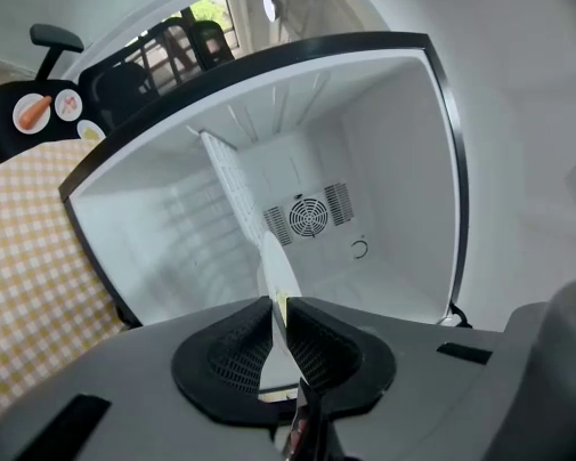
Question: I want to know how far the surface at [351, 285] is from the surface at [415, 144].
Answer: 30 cm

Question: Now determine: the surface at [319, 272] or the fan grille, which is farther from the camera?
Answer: the surface at [319, 272]

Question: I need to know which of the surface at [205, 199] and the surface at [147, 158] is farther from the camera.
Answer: the surface at [205, 199]

